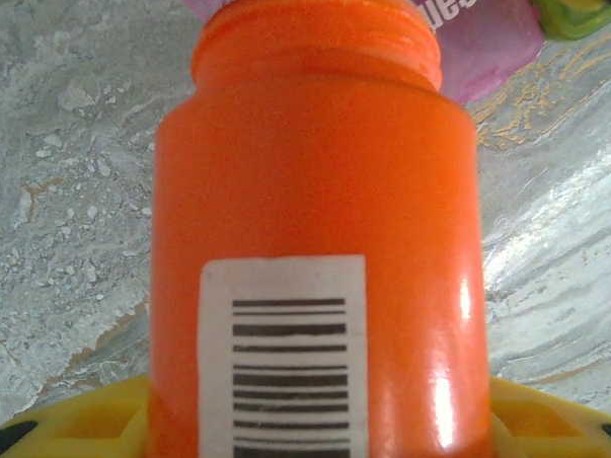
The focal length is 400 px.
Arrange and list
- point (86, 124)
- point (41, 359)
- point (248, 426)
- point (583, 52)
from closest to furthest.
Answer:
point (248, 426) < point (583, 52) < point (86, 124) < point (41, 359)

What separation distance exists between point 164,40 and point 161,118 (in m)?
0.021

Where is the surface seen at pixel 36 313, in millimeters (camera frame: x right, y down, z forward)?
(-99, 31, 146)

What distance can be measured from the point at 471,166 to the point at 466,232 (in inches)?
0.47

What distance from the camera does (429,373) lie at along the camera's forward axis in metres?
0.055

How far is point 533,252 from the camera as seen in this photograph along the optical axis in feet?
0.387

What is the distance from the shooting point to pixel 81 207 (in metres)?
0.129

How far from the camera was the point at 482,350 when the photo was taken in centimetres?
6.3

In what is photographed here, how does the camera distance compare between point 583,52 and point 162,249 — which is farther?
point 583,52

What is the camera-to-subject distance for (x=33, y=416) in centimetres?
6.6

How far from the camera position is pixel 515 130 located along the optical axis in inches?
4.22

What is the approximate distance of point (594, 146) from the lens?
10.6cm

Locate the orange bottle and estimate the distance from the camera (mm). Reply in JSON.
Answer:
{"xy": [316, 194], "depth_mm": 55}

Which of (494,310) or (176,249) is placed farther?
(494,310)

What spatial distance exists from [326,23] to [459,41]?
0.119 ft

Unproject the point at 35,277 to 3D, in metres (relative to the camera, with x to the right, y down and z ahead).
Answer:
(-0.096, 0.017, 0.141)

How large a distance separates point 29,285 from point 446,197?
0.147 metres

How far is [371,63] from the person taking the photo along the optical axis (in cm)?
6.1
